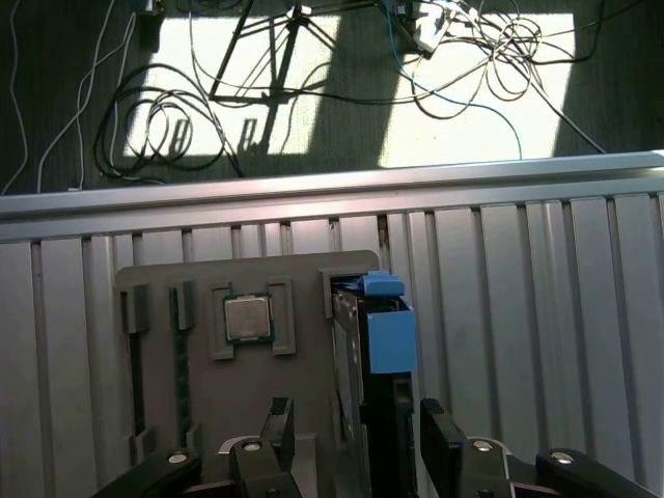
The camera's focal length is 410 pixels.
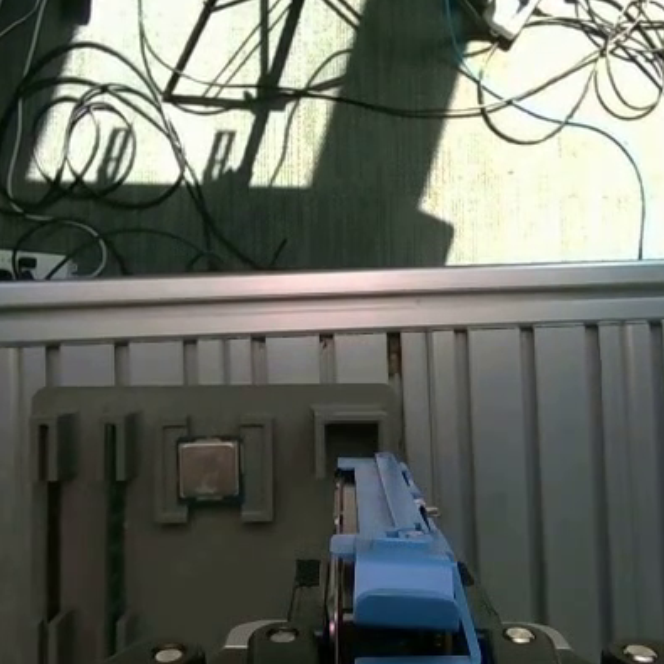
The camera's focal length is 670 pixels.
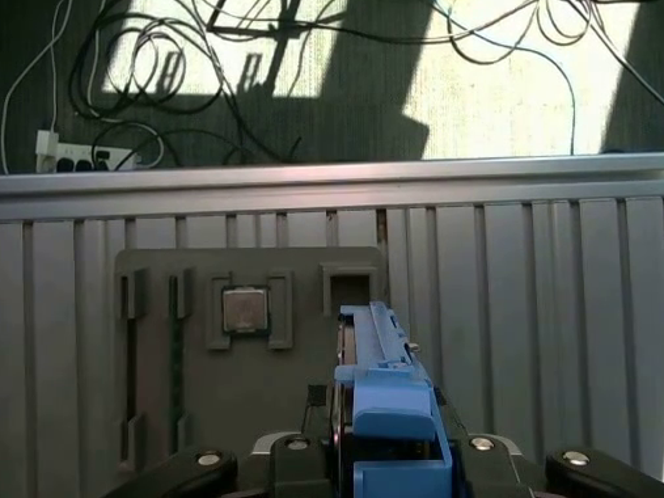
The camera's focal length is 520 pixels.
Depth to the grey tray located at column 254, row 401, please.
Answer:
It's roughly 39.5 cm from the lens.
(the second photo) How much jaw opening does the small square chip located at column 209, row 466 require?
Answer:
Probably around 3.3 cm.
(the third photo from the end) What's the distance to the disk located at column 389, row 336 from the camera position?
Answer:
About 17.7 cm.
